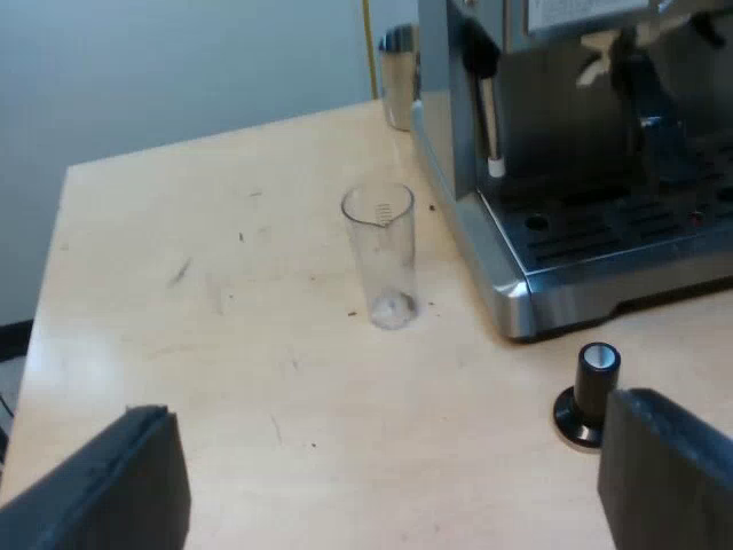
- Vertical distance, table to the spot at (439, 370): 0.0 inches
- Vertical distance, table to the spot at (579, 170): 2.2 inches
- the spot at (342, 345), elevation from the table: 0.0 inches
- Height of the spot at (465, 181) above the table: 2.5 inches
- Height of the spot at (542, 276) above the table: 2.1 inches
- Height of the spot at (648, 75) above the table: 7.7 inches
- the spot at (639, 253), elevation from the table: 2.1 inches
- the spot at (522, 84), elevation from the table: 5.7 inches
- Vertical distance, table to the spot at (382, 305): 1.0 inches
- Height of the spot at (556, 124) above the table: 4.1 inches
